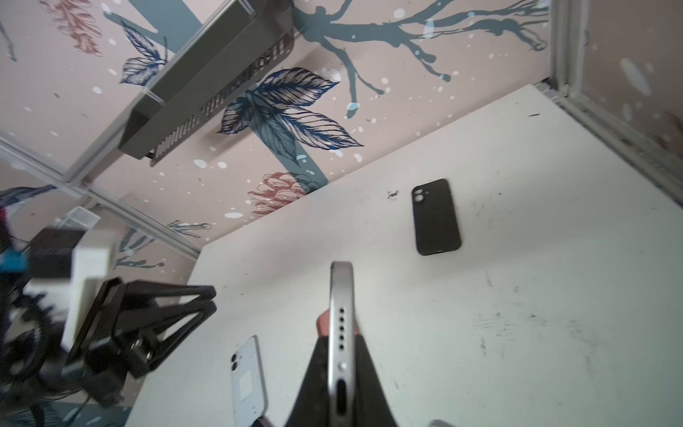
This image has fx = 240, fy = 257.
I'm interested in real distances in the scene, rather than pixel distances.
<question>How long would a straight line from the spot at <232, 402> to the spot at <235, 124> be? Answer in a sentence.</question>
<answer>The straight-line distance between the spot at <232, 402> and the spot at <235, 124> is 57.3 centimetres.</answer>
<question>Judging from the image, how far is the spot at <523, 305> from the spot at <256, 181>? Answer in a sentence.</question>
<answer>In the real scene, the spot at <523, 305> and the spot at <256, 181> are separated by 67.9 centimetres, point to point.</answer>
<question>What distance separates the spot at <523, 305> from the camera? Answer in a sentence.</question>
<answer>Relative to the camera, the spot at <523, 305> sits at a depth of 30.9 centimetres.</answer>
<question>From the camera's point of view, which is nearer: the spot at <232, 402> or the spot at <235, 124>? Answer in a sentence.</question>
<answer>Between the spot at <232, 402> and the spot at <235, 124>, the one closer to the camera is the spot at <232, 402>.</answer>
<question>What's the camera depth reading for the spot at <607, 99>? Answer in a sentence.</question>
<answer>The spot at <607, 99> sits 42.2 centimetres from the camera.</answer>
